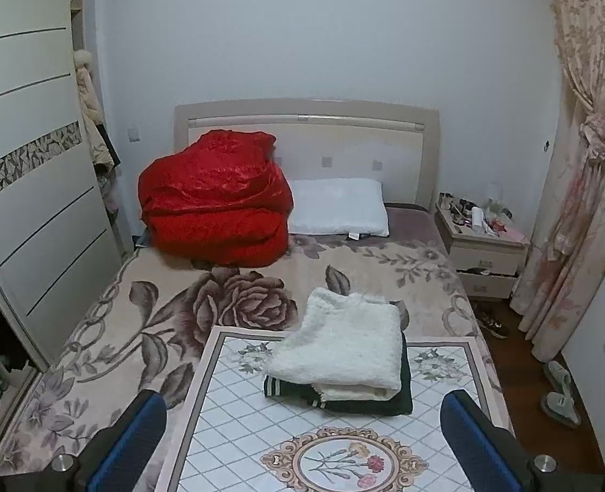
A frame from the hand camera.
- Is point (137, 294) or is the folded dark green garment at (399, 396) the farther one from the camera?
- Point (137, 294) is further away.
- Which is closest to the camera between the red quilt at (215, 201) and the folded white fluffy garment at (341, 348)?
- The folded white fluffy garment is closer.
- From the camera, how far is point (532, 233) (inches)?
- Somewhere near 72.1 inches.
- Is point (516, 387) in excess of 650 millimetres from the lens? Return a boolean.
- True
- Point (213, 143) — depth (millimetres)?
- Close to 1493 millimetres.
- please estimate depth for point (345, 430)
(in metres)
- Estimated at 0.699 metres.
